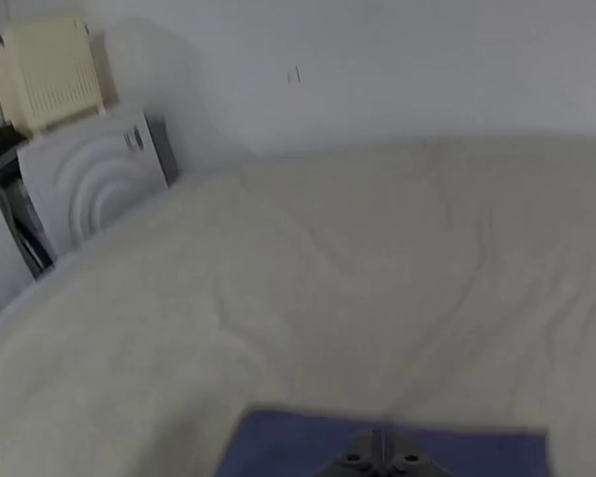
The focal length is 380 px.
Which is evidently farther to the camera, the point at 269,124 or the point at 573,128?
the point at 269,124

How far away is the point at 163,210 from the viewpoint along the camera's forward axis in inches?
38.47

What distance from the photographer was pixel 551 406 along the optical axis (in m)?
0.21

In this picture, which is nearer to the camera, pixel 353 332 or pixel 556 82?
pixel 353 332

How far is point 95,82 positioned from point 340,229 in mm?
1409

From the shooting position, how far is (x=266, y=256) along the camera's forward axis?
54.9 cm

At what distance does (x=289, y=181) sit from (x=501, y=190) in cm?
48.4

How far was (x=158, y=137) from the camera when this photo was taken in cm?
156.4

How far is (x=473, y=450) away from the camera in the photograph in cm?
19.1

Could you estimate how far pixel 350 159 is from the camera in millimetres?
923

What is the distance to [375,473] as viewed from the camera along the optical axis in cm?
7.7

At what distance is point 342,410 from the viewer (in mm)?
274

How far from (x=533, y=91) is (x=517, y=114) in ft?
0.28

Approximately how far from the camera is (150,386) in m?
0.37

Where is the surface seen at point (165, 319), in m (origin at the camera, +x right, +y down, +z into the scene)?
(-0.178, 0.102, 0.477)

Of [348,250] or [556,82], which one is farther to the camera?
[556,82]

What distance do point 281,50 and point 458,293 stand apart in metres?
1.07

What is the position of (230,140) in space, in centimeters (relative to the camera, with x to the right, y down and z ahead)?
(-26.9, -37.0, 141.2)

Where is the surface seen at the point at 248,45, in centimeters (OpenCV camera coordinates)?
(-19.8, -65.9, 120.1)

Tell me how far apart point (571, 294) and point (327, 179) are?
586 millimetres

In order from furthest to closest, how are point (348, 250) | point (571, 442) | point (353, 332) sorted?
point (348, 250) > point (353, 332) > point (571, 442)

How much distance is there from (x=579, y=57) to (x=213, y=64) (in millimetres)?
1201

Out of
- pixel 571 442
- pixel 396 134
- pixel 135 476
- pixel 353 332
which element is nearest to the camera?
pixel 571 442
